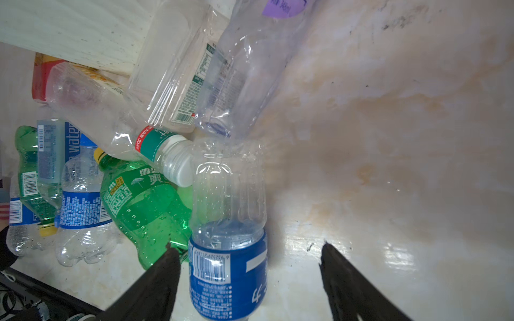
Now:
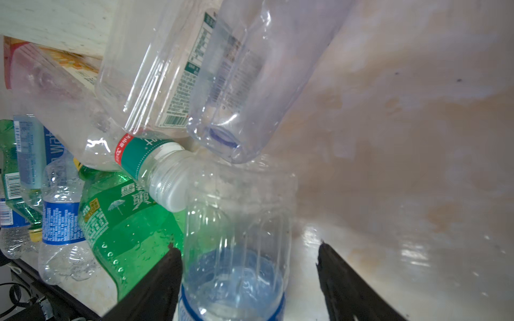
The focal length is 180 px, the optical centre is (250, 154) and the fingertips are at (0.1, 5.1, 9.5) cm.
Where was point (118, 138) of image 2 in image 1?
[139, 131]
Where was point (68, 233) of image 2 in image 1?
[84, 219]
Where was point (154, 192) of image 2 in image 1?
[167, 170]
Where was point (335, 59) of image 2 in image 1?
[294, 74]
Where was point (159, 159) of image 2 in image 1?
[171, 145]
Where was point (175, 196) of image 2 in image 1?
[183, 172]
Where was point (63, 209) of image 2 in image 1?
[80, 198]
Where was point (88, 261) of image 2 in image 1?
[98, 246]
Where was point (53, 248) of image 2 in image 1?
[70, 231]
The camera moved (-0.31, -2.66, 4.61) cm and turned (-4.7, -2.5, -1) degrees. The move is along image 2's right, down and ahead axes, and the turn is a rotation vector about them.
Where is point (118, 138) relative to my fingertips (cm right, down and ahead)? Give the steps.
Same point in image 1: (139, 131)
Lens distortion: small
Corrected for the turn = (139, 131) rotated by (4.7, 2.5, 1) degrees = (149, 115)
Disparity in x = 149 - 118 = 31 px
Pixels from centre = 149 - 250 = -101 px
Depth = (focal length * move right - pixels from centre * move ahead) / disparity = (180 * (-0.31) - (-101) * 4.61) / 31 = (-55.8 - (-465.61)) / 31 = 409.81 / 31 = 13.2 cm
Right of the camera = (x - centre x) * depth / focal length = (118 - 250) * 13.2 / 180 = -9.7 cm
Down from the camera = (y - centre y) * depth / focal length = (138 - 154) * 13.2 / 180 = -1.2 cm
From the fingertips = (right, down, depth) - fingertips = (-9.7, -1.2, 13.2) - (0.1, 5.1, 9.5) = (-9.8, -6.3, 3.7) cm
Would the fingertips close on that exact spot? no
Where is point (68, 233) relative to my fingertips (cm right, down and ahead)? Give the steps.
Same point in image 1: (84, 219)
Lens distortion: small
Corrected for the turn = (84, 219) rotated by (4.7, 2.5, 1) degrees = (101, 198)
Disparity in y = 198 - 233 = -35 px
Pixels from centre = 198 - 154 = 44 px
Depth = (focal length * move down - pixels from centre * move ahead) / disparity = (180 * (-2.66) - 44 * 4.61) / (-35) = (-478.8 - 202.84) / (-35) = -681.64 / (-35) = 19.5 cm
Right of the camera: about -19.8 cm
Down from the camera: about 8.1 cm
From the fingertips = (right, down, depth) - fingertips = (-19.8, 8.1, 19.5) - (0.1, 5.1, 9.5) = (-19.9, 3.0, 10.0) cm
Would the fingertips close on that exact spot? no
